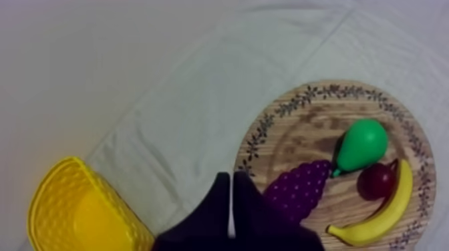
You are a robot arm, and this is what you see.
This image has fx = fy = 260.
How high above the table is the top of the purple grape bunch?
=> 5.3 cm
